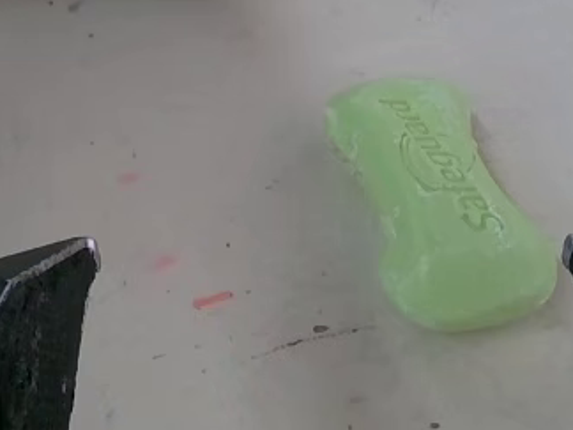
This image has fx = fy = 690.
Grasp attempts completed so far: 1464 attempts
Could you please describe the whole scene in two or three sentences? A light green bar of Safeguard soap lies on a pale, greyish surface. The surface is marked with dark specks, a thin dark scratch-like line and a few reddish smudges. Parts of the gripper's dark fingers are visible at the left and right edges.
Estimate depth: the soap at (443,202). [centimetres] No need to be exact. Maybe 20 cm.
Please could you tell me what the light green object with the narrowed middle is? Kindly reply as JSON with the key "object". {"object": "bar of soap"}
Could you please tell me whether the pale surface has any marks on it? Yes, the surface has some marks on it.
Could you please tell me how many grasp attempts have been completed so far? 1464 attempts
